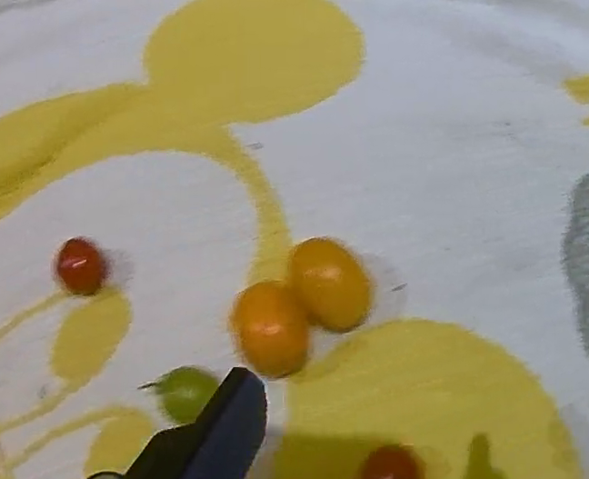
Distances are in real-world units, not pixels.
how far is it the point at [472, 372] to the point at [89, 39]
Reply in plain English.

About 343 mm.

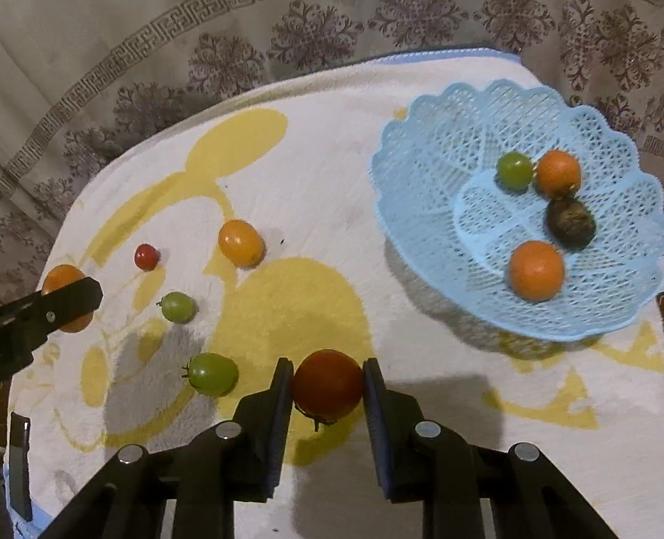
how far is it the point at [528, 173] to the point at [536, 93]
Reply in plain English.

About 79 mm.

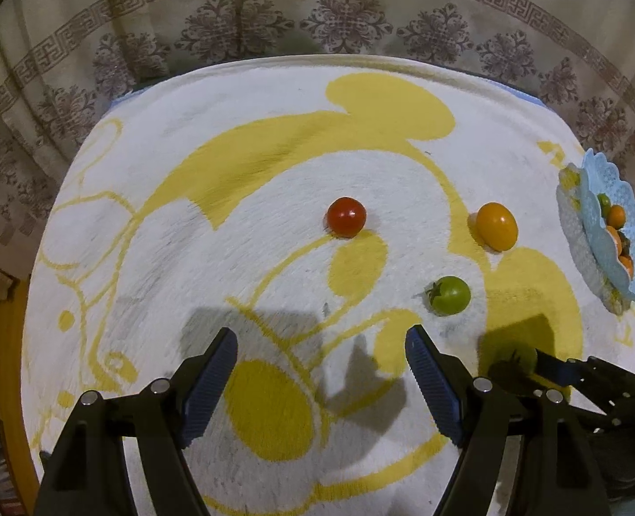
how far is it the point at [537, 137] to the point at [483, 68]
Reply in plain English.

About 208 mm.

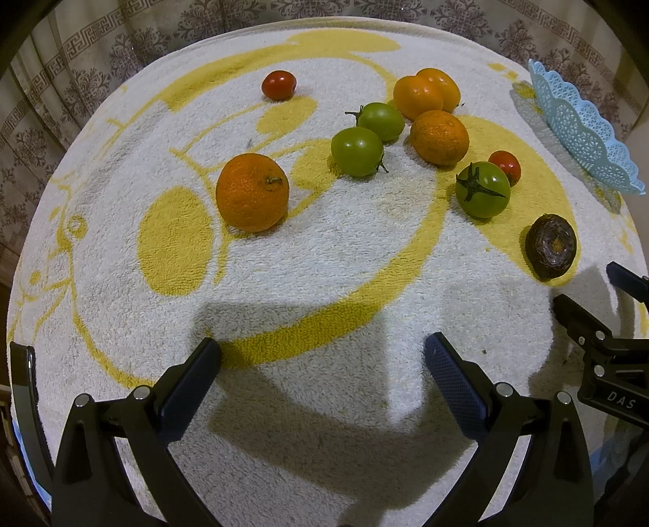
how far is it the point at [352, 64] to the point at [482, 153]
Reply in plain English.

About 146 mm.

